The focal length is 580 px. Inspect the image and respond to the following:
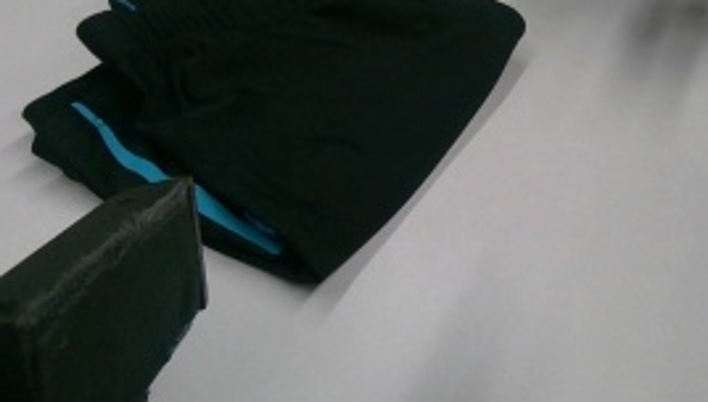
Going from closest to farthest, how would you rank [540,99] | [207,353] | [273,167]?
[207,353], [273,167], [540,99]

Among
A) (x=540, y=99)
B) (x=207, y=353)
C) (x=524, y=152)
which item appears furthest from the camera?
(x=540, y=99)

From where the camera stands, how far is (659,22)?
366 millimetres

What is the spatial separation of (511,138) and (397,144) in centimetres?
6.4

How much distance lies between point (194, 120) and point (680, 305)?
0.217 metres

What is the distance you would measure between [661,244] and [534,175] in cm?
6.4

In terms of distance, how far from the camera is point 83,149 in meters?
0.246

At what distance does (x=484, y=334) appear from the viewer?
21.2cm

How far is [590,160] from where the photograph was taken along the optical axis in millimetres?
275

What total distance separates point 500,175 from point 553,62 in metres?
0.109

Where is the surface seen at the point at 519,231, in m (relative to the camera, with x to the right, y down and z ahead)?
(0.072, 0.013, 0.244)

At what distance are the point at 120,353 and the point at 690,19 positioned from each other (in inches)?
16.69

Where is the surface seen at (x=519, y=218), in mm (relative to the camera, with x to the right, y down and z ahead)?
(74, 8, 249)

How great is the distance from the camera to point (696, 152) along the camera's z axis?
0.280m

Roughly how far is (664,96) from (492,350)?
0.664 ft

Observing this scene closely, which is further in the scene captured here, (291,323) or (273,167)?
(273,167)

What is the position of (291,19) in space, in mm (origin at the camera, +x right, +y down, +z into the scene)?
(-32, -96, 305)

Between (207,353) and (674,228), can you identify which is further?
(674,228)

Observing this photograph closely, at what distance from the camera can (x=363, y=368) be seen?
204 millimetres

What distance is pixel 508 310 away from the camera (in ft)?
0.718

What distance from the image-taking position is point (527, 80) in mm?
317

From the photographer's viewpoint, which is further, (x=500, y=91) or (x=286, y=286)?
(x=500, y=91)

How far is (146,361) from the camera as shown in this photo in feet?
0.254
